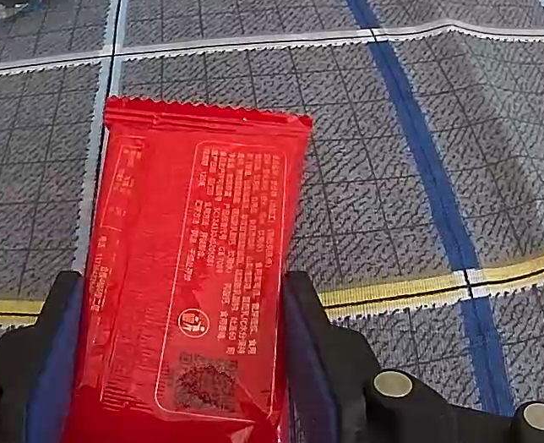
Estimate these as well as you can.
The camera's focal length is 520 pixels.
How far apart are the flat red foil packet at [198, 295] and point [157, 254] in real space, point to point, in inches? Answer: 0.6
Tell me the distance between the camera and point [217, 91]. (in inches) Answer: 7.0
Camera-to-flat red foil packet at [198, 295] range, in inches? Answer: 4.5
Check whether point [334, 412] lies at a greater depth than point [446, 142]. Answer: No
